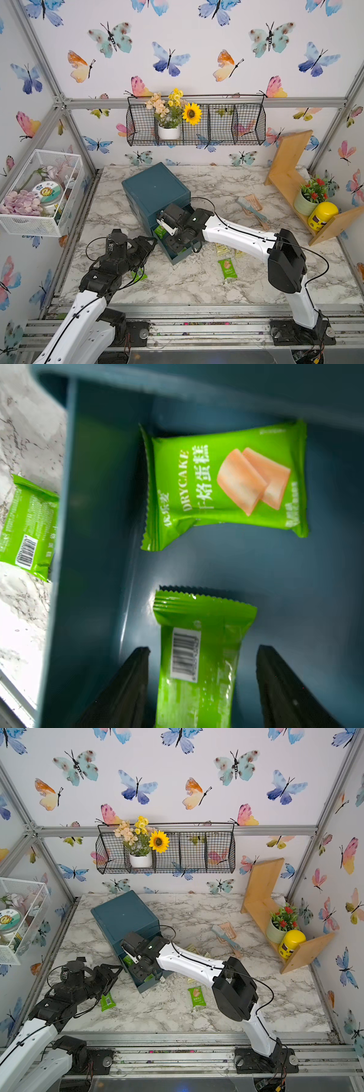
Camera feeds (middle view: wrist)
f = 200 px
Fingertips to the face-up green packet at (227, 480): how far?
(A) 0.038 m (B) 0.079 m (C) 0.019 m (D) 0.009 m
B

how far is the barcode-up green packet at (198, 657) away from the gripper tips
0.011 m.

